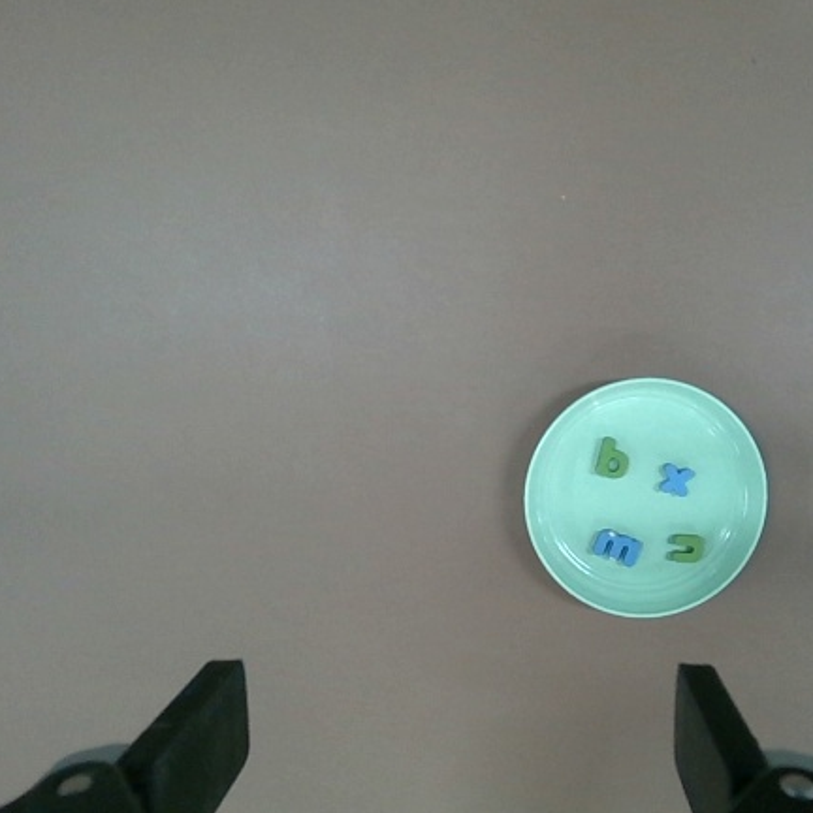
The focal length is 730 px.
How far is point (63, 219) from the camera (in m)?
0.597
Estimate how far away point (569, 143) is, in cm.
59.5
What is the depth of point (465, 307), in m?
0.608
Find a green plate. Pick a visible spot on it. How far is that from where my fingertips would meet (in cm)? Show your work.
Where the fingertips would meet: at (460, 705), depth ≈ 16.4 cm
Green plate: at (644, 482), depth ≈ 61.9 cm
Forward = object depth - fingertip depth = 61.9 - 16.4 = 45.5 cm
Right of the fingertips ≈ 12.7 cm
Down from the fingertips ≈ -1.7 cm
Total distance = sqrt(forward^2 + right^2 + down^2) = sqrt(45.5^2 + 12.7^2 + (-1.7)^2) = 47.3 cm
